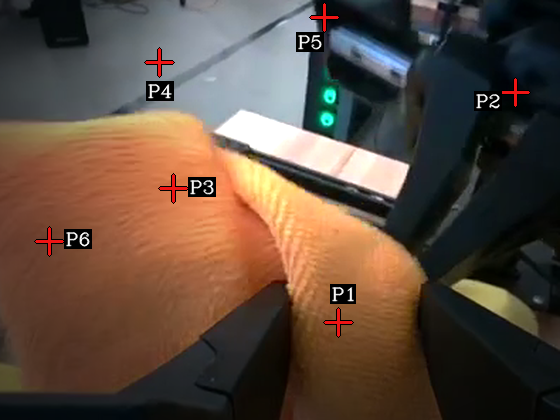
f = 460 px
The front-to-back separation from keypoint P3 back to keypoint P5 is 7.4 centimeters.
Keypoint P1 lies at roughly 9.6 centimeters from the camera.
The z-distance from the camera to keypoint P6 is 11.2 centimeters.
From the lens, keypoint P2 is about 14.7 centimeters away.
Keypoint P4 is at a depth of 297.7 centimeters.
